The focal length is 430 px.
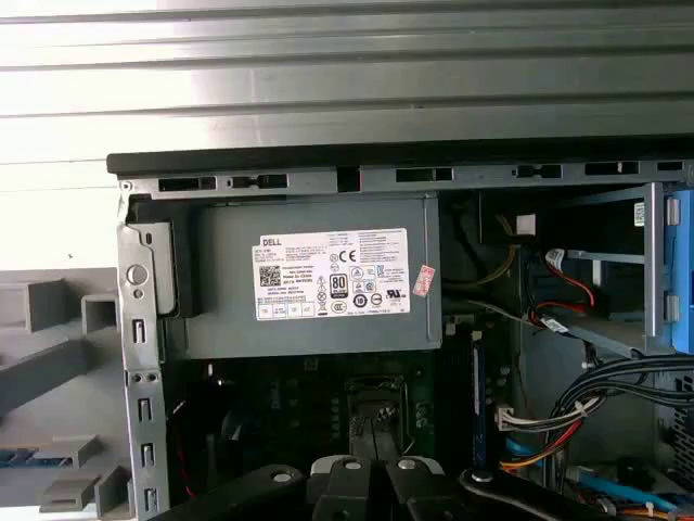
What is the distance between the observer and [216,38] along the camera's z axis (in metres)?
0.35

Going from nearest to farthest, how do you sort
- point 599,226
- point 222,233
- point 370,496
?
point 370,496 < point 222,233 < point 599,226

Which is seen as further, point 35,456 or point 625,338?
point 35,456

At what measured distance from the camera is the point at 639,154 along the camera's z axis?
203 millimetres

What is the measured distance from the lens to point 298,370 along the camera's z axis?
0.36 meters

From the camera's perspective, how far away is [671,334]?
21.8 cm

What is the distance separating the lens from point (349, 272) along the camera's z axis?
0.22 m

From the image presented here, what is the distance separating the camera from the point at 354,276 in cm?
21.6

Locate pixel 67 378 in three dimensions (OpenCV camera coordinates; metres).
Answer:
(-0.225, 0.091, 0.344)

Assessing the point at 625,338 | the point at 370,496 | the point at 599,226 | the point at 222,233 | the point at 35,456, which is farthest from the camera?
the point at 35,456

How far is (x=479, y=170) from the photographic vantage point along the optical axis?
0.20m

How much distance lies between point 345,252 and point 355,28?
0.779 feet

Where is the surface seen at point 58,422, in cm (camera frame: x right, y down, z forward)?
(-24.9, 13.5, 36.8)

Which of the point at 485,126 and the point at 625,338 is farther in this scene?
the point at 485,126

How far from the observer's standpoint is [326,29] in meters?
0.36

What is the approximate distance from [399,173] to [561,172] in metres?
0.08

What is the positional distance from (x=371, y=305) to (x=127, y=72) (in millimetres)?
301

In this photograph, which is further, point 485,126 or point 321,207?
point 485,126

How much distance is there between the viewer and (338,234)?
8.43 inches

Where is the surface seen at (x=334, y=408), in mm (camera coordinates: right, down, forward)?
(-9, 118, 357)

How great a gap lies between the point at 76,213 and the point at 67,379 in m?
0.14

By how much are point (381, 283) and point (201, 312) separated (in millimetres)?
91

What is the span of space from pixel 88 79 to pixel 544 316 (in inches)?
16.07
